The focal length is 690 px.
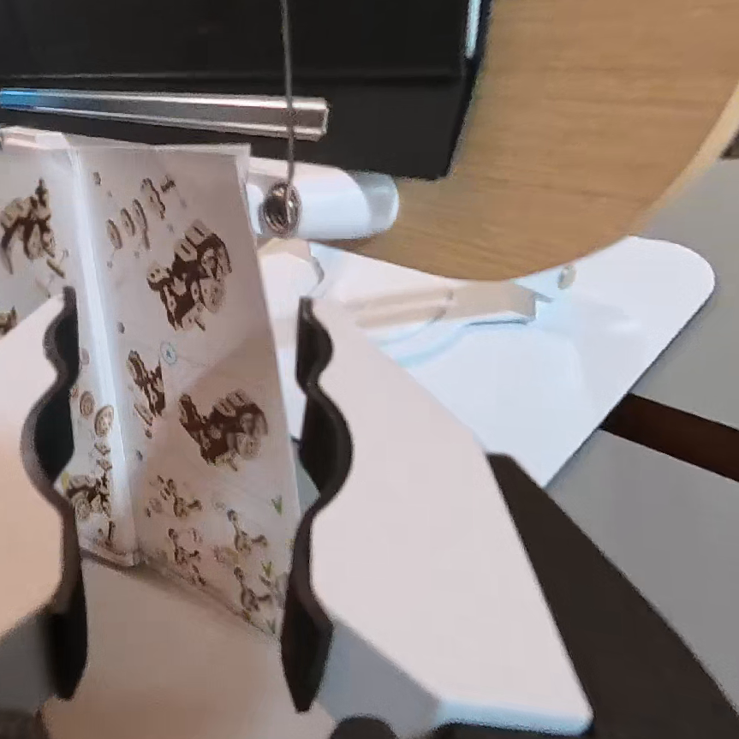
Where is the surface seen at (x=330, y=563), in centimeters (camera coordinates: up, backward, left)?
(-2.1, -7.8, 0.6)

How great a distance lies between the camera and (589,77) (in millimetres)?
129

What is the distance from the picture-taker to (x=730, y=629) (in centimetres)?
21.8

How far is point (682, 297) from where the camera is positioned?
1.029 feet

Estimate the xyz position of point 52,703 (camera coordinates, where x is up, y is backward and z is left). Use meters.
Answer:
(-0.120, -0.227, 0.115)

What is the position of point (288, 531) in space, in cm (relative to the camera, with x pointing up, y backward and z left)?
(-4.6, -19.6, 2.6)

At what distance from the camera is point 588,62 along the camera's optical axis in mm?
128

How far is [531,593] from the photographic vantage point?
0.262 ft

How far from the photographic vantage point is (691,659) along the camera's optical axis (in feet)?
0.253

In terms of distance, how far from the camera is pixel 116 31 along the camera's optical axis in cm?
20.5

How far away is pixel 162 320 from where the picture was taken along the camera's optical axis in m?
0.199

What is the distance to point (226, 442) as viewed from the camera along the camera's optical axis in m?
0.201
